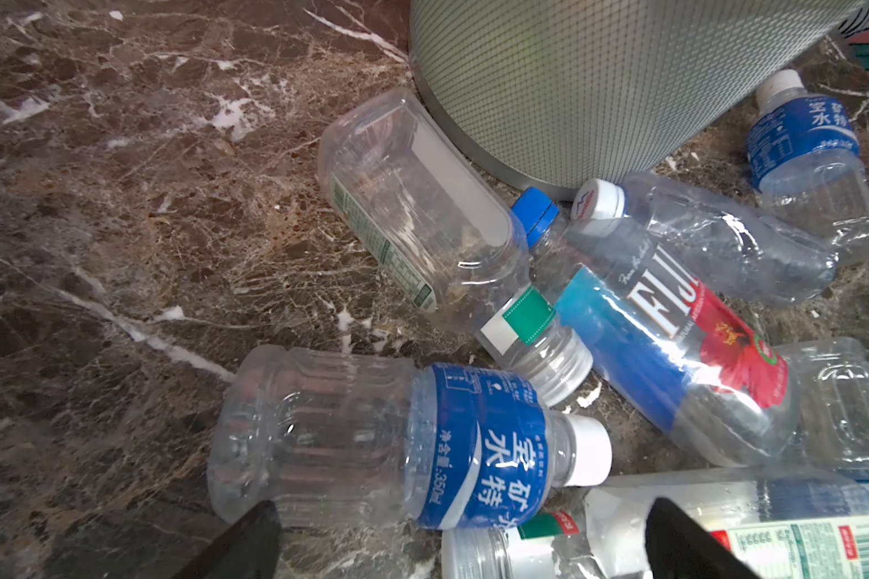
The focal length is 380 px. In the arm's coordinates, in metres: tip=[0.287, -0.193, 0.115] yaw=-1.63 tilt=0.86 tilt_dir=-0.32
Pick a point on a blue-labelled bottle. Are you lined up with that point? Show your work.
Blue-labelled bottle: at (364, 440)
Spot straight below the gripper: (419, 500)
Error right in the image ≈ -0.021 m
Error up in the image ≈ 0.020 m
Image right, in the arm's axes = (cos(yaw), sin(yaw)) = (cos(-1.63), sin(-1.63)) = (-0.059, -0.998)
Image up, in the arm's axes = (-sin(yaw), cos(yaw)) = (0.998, -0.059)
Move = error right × image right + error up × image up = -0.021 × (-0.059, -0.998) + 0.020 × (0.998, -0.059) = (0.021, 0.020) m
Goal = tip + move = (0.287, -0.193) + (0.021, 0.020) = (0.308, -0.173) m
Length of the move = √(0.021² + 0.020²) = 0.029 m
Lined up (within 0.02 m)? 0.029 ≥ 0.02, so no
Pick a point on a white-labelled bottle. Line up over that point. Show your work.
White-labelled bottle: at (428, 216)
Spot straight below the gripper: (419, 500)
Error right in the image ≈ 0.000 m
Error up in the image ≈ 0.111 m
Image right, in the arm's axes = (cos(yaw), sin(yaw)) = (cos(-1.63), sin(-1.63)) = (-0.059, -0.998)
Image up, in the arm's axes = (-sin(yaw), cos(yaw)) = (0.998, -0.059)
Move = error right × image right + error up × image up = 0.000 × (-0.059, -0.998) + 0.111 × (0.998, -0.059) = (0.111, -0.007) m
Goal = tip + move = (0.287, -0.193) + (0.111, -0.007) = (0.398, -0.200) m
Length of the move = √(0.111² + (-0.007)²) = 0.111 m
Already lined up (within 0.02 m)? 0.111 ≥ 0.02, so no
